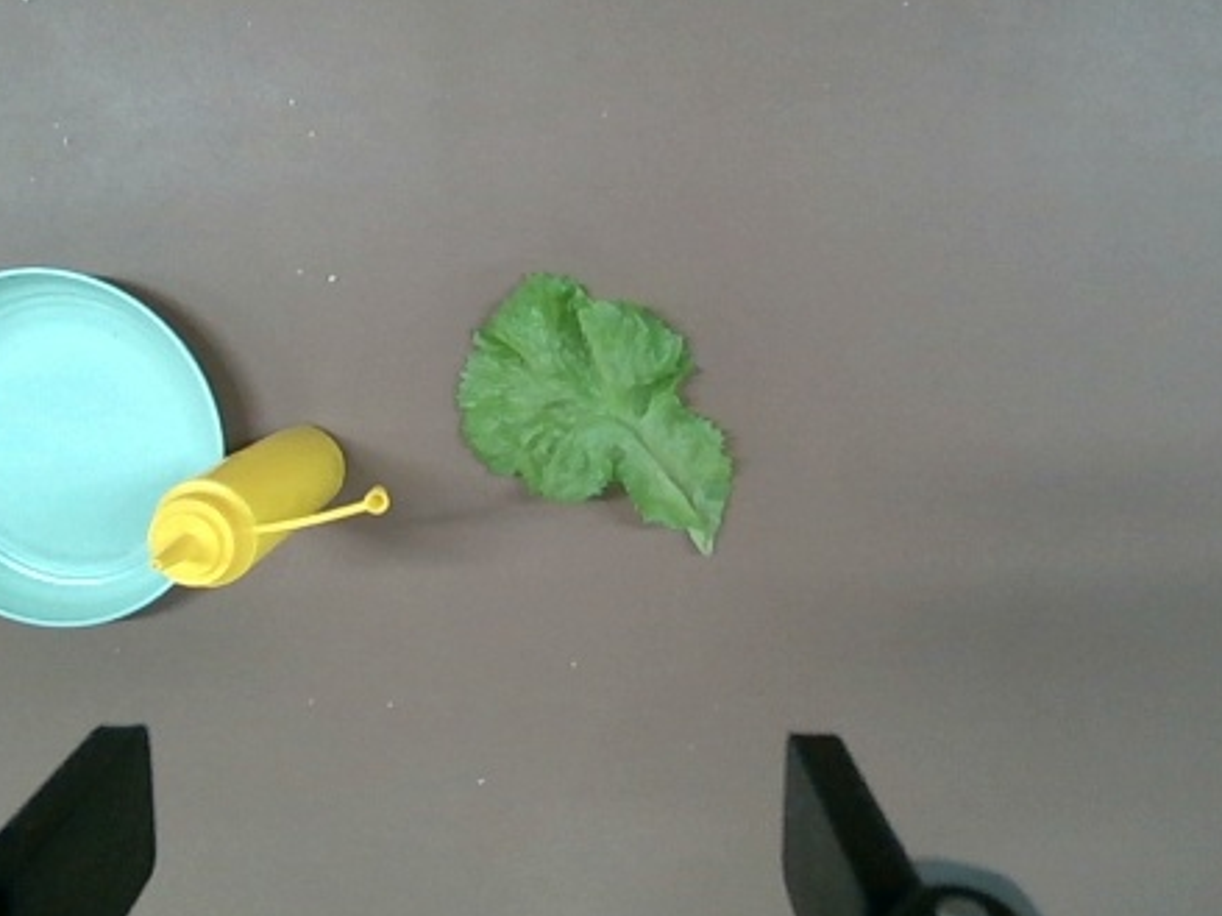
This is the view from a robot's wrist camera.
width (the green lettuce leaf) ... 142 millimetres
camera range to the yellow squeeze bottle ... 444 millimetres
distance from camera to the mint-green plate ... 599 millimetres
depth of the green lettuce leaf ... 566 millimetres
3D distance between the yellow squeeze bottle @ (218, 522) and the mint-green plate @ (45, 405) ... 216 millimetres
